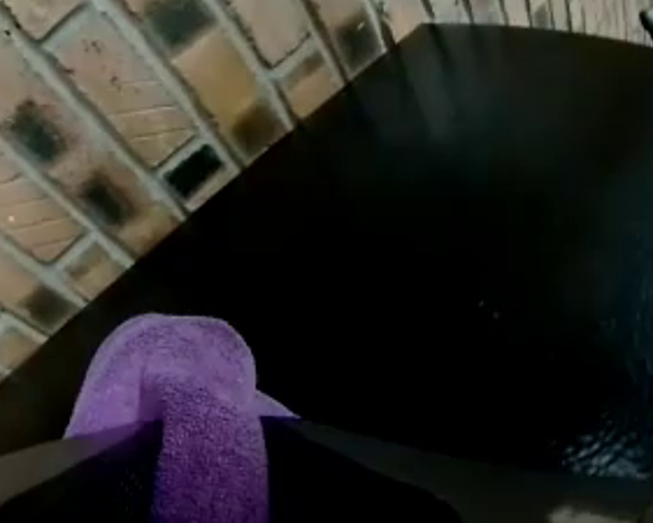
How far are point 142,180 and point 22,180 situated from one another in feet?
0.305

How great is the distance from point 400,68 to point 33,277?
34.2 centimetres

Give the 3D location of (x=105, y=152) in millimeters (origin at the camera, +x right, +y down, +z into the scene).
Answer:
(-154, -80, 209)

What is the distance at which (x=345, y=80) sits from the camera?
0.297 m

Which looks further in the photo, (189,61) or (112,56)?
(189,61)

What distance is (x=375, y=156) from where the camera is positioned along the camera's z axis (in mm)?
216

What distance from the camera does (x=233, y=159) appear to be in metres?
0.274

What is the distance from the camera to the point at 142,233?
260 mm

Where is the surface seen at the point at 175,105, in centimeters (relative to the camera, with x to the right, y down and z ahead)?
(-10.4, -11.5, 22.4)

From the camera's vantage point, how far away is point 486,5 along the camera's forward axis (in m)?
0.353

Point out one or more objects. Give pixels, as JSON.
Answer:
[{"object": "purple cloth", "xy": [170, 368]}]

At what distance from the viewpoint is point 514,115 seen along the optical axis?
189 mm

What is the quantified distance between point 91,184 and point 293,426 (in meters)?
0.226

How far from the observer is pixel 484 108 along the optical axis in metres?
0.201

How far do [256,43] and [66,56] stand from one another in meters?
0.141

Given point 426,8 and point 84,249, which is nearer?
point 84,249

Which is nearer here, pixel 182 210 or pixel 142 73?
pixel 142 73

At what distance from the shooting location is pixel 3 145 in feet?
0.529
